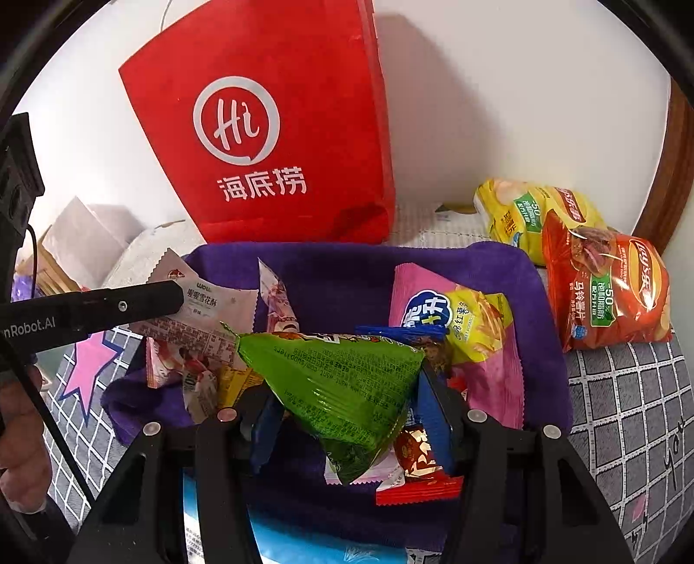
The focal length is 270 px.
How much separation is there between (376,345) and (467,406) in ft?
0.139

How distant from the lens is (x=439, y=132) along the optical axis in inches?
10.12

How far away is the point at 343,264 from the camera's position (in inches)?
8.85

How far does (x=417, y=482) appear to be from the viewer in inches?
4.60

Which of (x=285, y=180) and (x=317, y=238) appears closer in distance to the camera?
(x=285, y=180)

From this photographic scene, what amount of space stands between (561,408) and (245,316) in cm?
20.6

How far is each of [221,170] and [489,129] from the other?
29.6 cm

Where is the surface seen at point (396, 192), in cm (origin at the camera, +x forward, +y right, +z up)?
(32.4, 5.7, 13.3)

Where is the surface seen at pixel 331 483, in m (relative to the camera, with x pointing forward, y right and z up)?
(0.135, -0.013, -0.116)

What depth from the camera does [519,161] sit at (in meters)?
0.259

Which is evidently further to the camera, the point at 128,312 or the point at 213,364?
the point at 213,364

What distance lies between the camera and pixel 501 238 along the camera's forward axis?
0.225 m

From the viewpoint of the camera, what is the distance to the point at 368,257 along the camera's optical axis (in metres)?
0.218

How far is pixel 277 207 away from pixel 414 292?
0.496ft

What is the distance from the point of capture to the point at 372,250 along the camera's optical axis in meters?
0.218

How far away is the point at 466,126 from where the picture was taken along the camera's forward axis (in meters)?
0.244

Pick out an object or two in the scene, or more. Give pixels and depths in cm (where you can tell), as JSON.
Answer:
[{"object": "green triangular snack pack", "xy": [334, 378], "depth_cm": 8.8}, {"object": "blue packet", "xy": [303, 542]}, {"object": "purple tray", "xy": [538, 346], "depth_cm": 14.3}]

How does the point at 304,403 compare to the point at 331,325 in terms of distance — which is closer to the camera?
the point at 304,403
